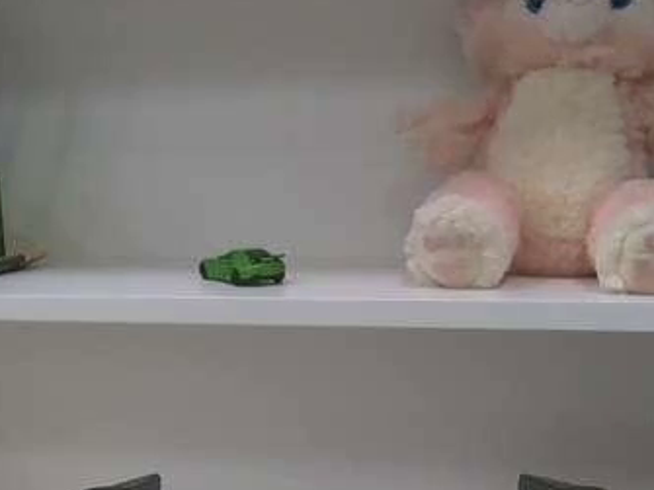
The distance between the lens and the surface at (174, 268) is 68cm.
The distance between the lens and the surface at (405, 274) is 60cm.
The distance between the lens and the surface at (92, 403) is 78cm.
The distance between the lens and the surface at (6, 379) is 79cm.
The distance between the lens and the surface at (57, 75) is 75cm.
